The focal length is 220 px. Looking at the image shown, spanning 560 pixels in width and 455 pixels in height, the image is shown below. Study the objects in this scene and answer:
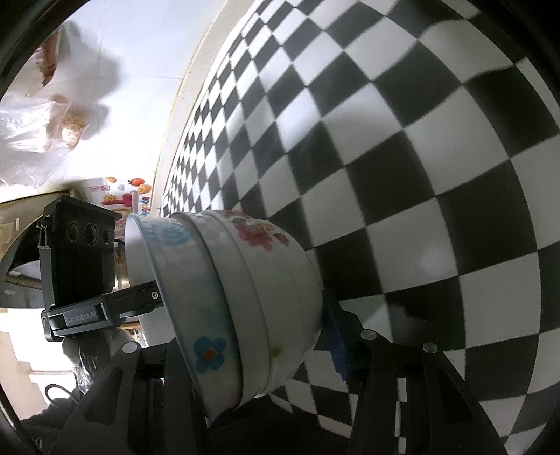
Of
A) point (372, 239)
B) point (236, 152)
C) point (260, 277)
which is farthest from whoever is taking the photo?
point (236, 152)

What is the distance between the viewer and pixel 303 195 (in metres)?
0.153

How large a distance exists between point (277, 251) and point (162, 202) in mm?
820

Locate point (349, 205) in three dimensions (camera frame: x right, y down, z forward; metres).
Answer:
(0.042, -0.019, 0.122)

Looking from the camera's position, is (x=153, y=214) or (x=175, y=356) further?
(x=153, y=214)

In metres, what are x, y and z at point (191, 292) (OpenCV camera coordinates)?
(-0.029, 0.019, 0.067)

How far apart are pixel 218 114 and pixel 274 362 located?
1.042ft

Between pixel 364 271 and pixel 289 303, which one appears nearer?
pixel 289 303

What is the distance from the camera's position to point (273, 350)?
79 mm

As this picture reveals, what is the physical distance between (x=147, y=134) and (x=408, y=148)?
0.579 m

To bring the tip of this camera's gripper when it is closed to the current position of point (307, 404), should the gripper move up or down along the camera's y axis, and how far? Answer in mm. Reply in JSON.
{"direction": "down", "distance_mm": 129}

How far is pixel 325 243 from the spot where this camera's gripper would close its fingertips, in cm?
4.6

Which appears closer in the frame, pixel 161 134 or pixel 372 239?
pixel 372 239

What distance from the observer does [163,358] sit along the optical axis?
0.211 ft

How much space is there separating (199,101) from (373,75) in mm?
389

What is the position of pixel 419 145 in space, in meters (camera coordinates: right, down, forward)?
(0.069, -0.045, 0.081)

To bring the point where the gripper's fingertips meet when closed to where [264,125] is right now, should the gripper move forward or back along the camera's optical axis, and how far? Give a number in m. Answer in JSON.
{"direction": "forward", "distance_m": 0.056}

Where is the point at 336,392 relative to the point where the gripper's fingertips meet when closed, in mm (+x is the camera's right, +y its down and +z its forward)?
(46, 88, 7)

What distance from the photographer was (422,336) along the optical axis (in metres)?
0.087

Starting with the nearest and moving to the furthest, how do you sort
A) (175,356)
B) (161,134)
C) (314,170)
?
(175,356)
(314,170)
(161,134)

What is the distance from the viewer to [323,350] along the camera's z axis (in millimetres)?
146

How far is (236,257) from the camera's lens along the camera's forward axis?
3.25 inches

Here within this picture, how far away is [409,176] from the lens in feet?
0.294

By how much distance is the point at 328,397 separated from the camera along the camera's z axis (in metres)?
0.143

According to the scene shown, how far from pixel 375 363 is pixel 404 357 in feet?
0.059

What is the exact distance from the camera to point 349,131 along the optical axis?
0.114 metres

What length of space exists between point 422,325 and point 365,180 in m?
0.086
